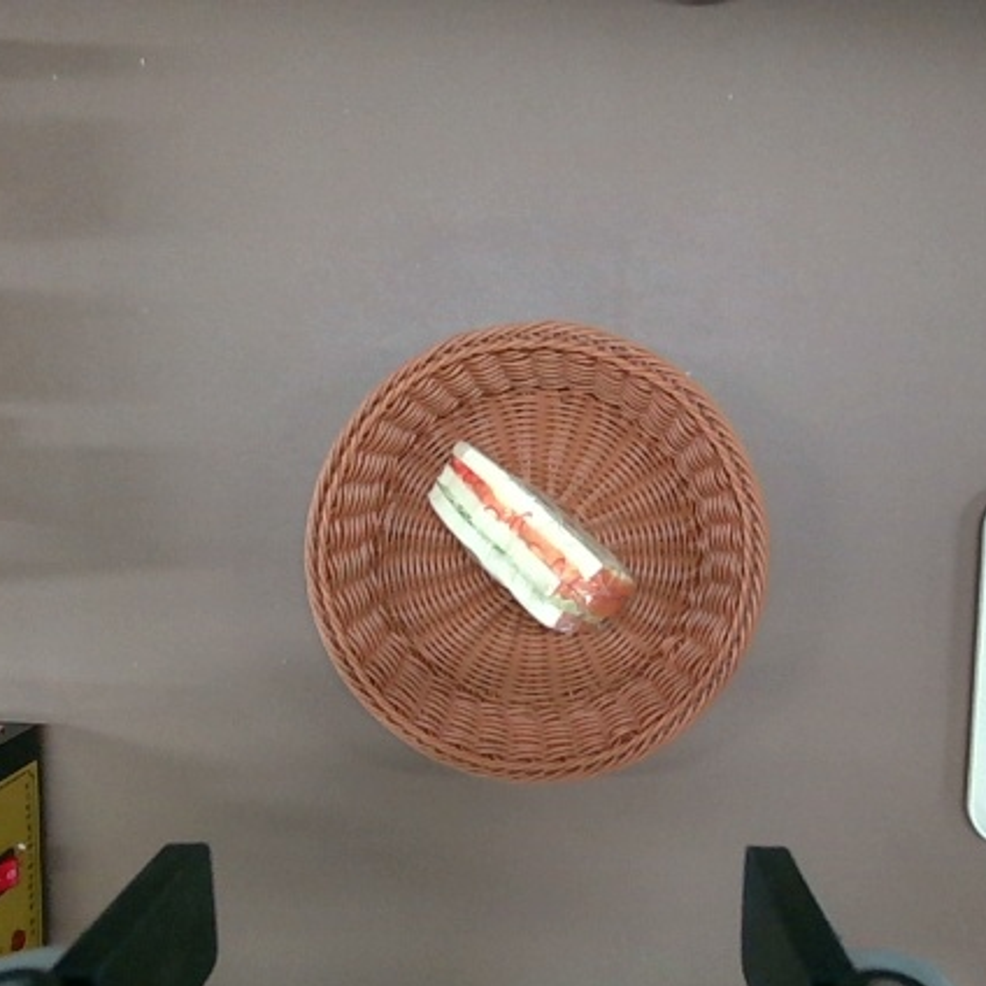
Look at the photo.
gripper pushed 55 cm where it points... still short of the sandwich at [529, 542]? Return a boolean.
false
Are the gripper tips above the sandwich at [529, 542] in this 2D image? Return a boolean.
false
